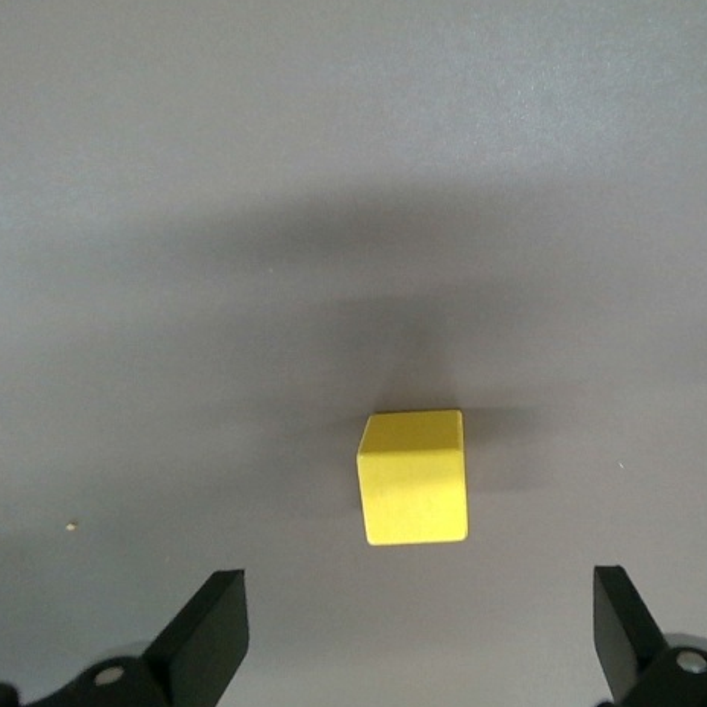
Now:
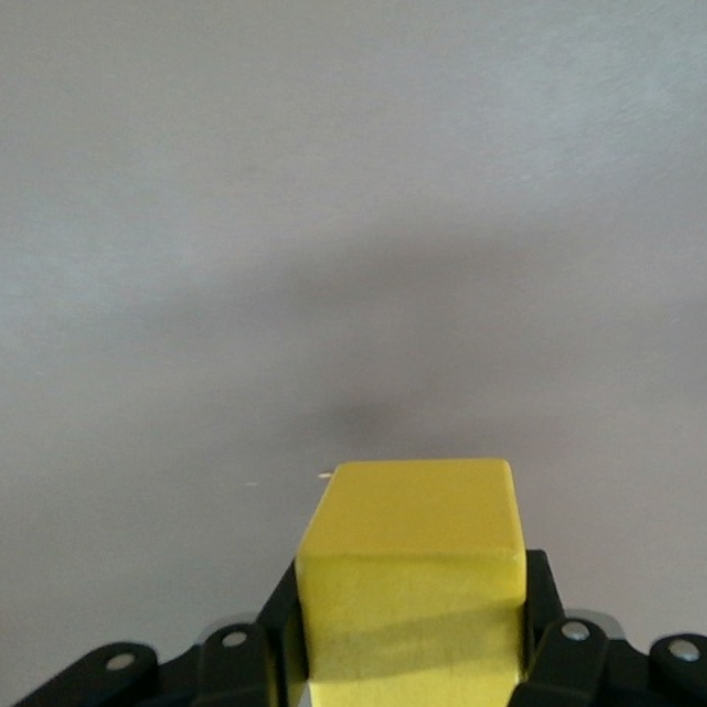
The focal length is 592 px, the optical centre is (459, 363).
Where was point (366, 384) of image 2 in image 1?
[122, 444]
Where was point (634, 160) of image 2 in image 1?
[382, 267]
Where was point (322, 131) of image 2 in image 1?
[76, 200]
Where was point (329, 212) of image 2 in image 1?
[84, 278]
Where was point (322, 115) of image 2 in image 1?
[76, 184]
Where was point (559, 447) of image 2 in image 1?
[310, 519]
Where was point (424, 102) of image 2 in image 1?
[180, 187]
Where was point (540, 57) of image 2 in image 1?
[293, 160]
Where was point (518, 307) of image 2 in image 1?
[271, 388]
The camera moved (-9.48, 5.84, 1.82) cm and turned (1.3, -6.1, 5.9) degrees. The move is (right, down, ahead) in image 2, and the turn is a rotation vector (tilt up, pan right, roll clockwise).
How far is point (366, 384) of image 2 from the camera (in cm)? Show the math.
In image 1: (122, 444)
Lens distortion: small
Corrected for the turn = (122, 444) rotated by (-1.3, 6.1, -5.9) degrees = (210, 483)
Parallax in x = 210 - 366 = -156 px
Pixels from centre = 210 - 459 = -249 px
Depth = (focal length * move right - pixels from centre * move ahead) / parallax = (592 * (-9.48) - (-249) * 1.82) / (-156) = (-5612.16 - (-453.18)) / (-156) = -5158.98 / (-156) = 33.1 cm
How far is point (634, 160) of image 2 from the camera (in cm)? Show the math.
In image 1: (382, 267)
Lens distortion: small
Corrected for the turn = (382, 267) rotated by (-1.3, 6.1, -5.9) degrees = (437, 287)
Parallax in x = 437 - 634 = -197 px
Pixels from centre = 437 - 459 = -22 px
Depth = (focal length * move right - pixels from centre * move ahead) / parallax = (592 * (-9.48) - (-22) * 1.82) / (-197) = (-5612.16 - (-40.04)) / (-197) = -5572.12 / (-197) = 28.3 cm
